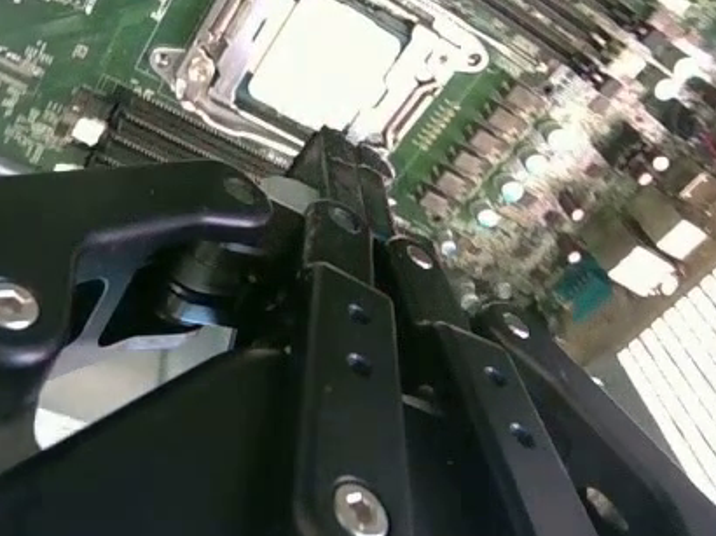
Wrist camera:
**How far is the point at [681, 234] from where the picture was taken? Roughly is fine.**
Approx. 274mm.

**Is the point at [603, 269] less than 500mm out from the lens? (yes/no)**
Yes.

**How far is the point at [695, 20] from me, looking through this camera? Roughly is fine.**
Approx. 249mm.

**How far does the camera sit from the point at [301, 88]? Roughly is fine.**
Approx. 235mm.

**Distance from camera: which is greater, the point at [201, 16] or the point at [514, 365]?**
The point at [201, 16].

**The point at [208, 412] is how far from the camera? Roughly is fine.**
Approx. 75mm.

